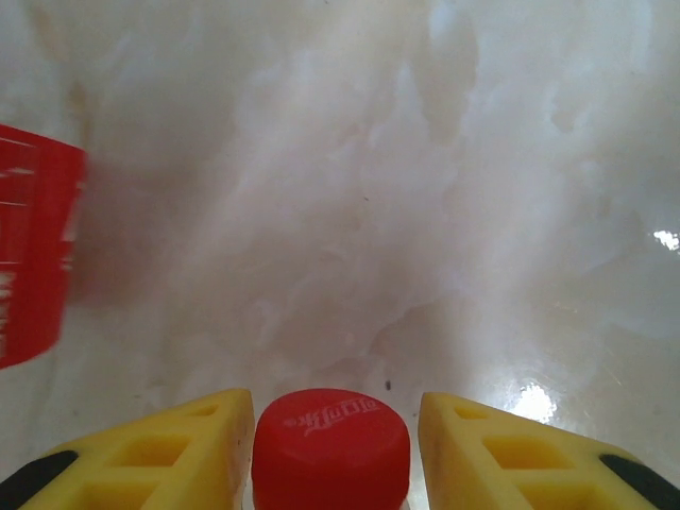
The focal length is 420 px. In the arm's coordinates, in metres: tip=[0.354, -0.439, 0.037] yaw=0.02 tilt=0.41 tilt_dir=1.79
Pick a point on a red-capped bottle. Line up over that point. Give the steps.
Red-capped bottle: pixel (329, 458)
Where the gripper would land: (336, 411)
Gap right in the image ≈ 0.000 m
Gap up in the image ≈ 0.000 m
Image right, in the arm's axes = (cos(yaw), sin(yaw)) = (cos(0.02), sin(0.02)) = (1.000, 0.020)
Image up, in the arm's axes = (-sin(yaw), cos(yaw)) = (-0.020, 1.000)
Move = gap right · image right + gap up · image up = 0.000 · (1.000, 0.020) + 0.000 · (-0.020, 1.000) = (0.000, 0.000) m
Target = tip + move = (0.354, -0.439) + (0.000, 0.000) = (0.354, -0.439) m
Distance to move = √(0.000² + 0.000²) = 0.000 m
Lined up before moving (within 0.02 m)? 0.000 < 0.02, so yes
